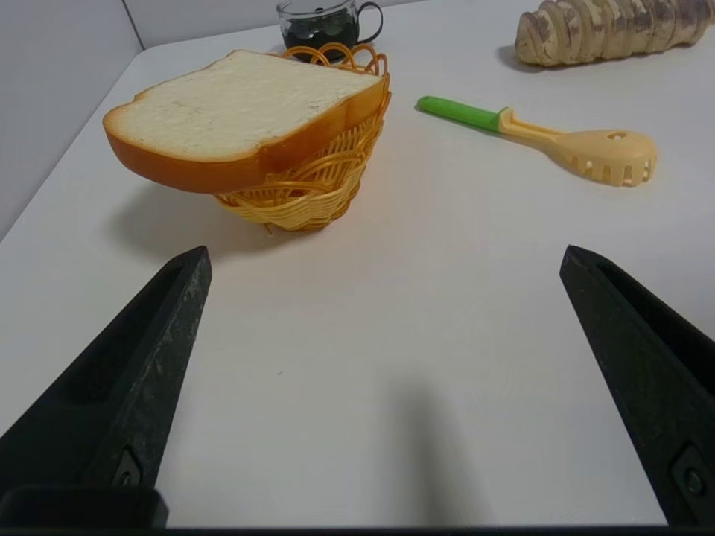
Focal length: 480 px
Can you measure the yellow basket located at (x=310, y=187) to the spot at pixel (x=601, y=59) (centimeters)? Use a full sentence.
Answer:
Between the yellow basket located at (x=310, y=187) and the spot at pixel (x=601, y=59), the distance is 30 centimeters.
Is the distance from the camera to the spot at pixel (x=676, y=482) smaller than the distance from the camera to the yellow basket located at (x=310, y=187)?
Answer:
yes
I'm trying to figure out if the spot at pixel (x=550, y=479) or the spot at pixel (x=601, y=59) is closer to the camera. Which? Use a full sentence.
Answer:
Of the two, the spot at pixel (x=550, y=479) and the spot at pixel (x=601, y=59), the one nearest the camera is the spot at pixel (x=550, y=479).
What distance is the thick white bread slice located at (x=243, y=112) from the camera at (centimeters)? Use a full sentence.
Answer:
The thick white bread slice located at (x=243, y=112) lies at roughly 24 centimeters from the camera.
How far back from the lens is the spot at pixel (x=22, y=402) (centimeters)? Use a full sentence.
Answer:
Measured from the camera, the spot at pixel (x=22, y=402) is 22 centimeters away.
